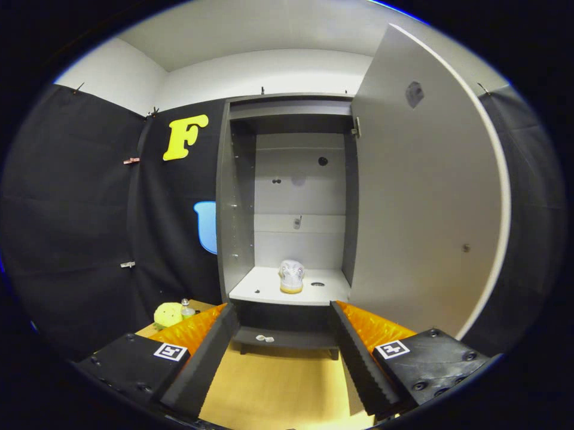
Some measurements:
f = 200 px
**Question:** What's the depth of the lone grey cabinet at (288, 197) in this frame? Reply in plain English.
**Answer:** Approximately 753 millimeters.

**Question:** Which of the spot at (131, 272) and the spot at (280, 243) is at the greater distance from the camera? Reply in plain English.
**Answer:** The spot at (131, 272).

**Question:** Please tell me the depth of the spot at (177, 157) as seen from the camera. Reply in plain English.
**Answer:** 964 millimeters or so.

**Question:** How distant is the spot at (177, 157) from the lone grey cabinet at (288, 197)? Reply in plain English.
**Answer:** Just about 735 millimeters.

